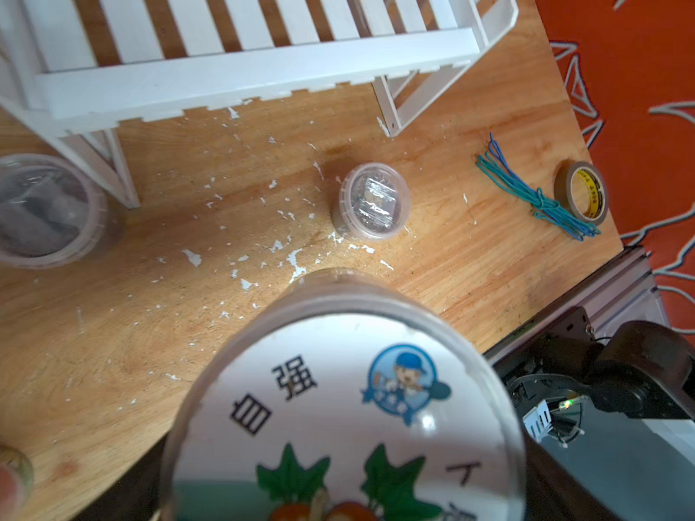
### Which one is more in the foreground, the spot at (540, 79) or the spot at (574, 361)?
the spot at (574, 361)

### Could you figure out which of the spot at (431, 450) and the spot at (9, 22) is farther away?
the spot at (9, 22)

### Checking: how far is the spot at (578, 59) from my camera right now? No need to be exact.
0.52 m

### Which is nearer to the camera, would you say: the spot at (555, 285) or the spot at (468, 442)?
the spot at (468, 442)

